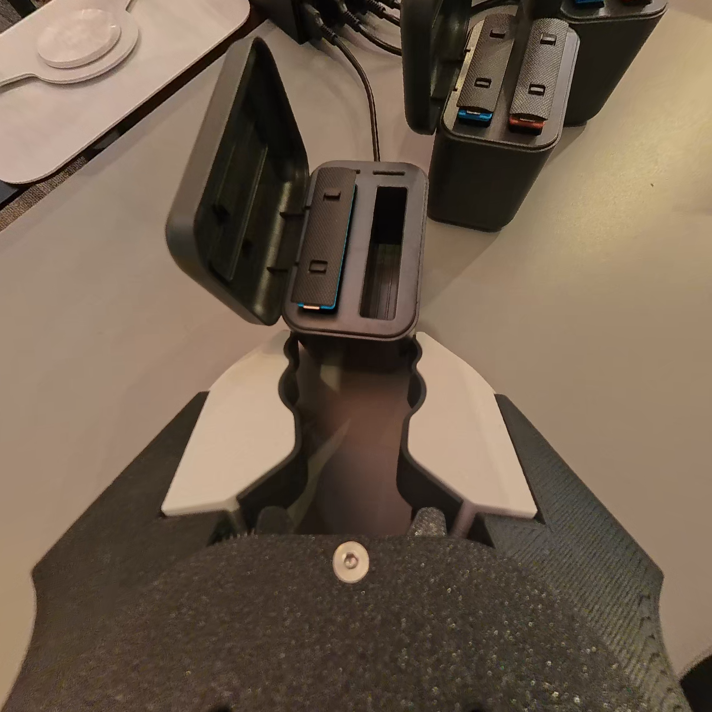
Query: Quick sanity check: point 337,78 more than 32 cm out from the camera?
Result: No.
Query: Straight-line distance, point 94,341 to point 343,261? Give it in cm. A rough figure will do.
Result: About 15 cm apart.
Query: Distance of point 23,81 from the lens? Give it in cm. A rough figure will do.
Result: 22 cm or so.
Query: Find the depth of point 394,339. Give it in cm. A rough figure will do.
Result: I'd say 10 cm.
Query: What's the depth of point 343,261 in this frame? Give it in cm. A rough figure will do.
Result: It's about 11 cm away.
Query: So how far away from us is point 94,341 in this picture? Give it in cm. A rough figure will do.
Result: I'd say 16 cm.
Query: Distance from point 23,81 to point 701,221? Give it in cm. A rough figure will do.
Result: Roughly 45 cm.
